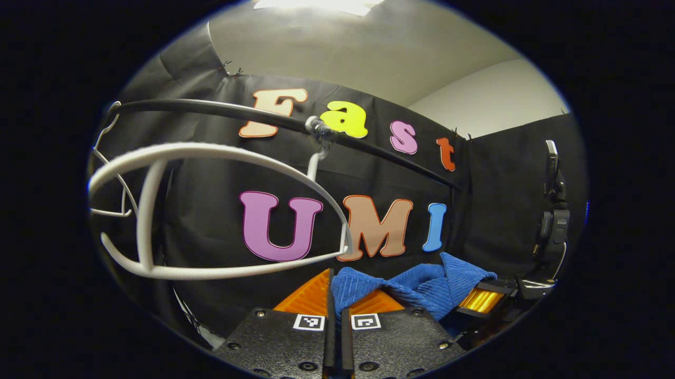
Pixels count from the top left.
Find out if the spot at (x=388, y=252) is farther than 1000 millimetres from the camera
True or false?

false

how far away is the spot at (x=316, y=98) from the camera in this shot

roughly 660 millimetres

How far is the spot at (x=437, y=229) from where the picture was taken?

roughly 708 millimetres

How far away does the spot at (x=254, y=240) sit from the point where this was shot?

roughly 505 millimetres

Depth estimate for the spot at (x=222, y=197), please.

roughly 489 millimetres

